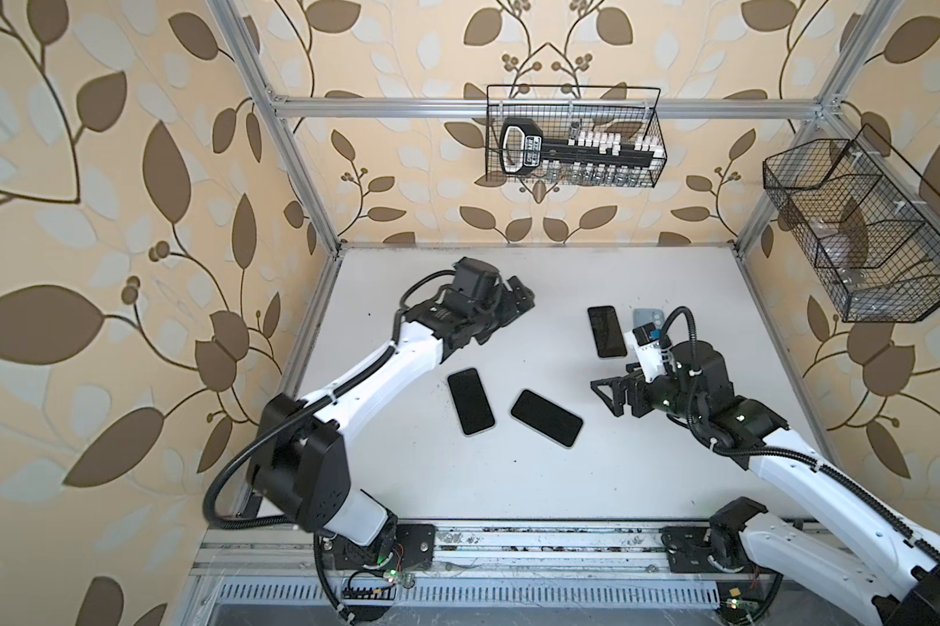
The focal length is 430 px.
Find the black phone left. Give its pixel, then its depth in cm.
(474, 407), 91.7 cm
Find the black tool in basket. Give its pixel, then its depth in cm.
(524, 150), 85.3 cm
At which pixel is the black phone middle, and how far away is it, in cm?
(534, 408), 92.3 cm
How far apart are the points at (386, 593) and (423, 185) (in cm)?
87.3
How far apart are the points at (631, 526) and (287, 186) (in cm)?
106.9
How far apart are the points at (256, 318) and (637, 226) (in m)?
0.978
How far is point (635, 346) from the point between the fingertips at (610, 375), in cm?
11.0
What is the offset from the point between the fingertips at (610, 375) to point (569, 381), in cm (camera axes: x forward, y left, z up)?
12.7, 5.8, -3.8
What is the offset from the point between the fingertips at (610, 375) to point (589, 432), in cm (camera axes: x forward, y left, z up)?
8.9, 2.2, -13.6
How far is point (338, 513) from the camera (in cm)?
48.2
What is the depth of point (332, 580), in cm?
73.0
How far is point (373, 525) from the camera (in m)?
0.626
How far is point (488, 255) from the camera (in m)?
1.215
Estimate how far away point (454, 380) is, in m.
0.955
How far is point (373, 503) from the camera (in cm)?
62.9
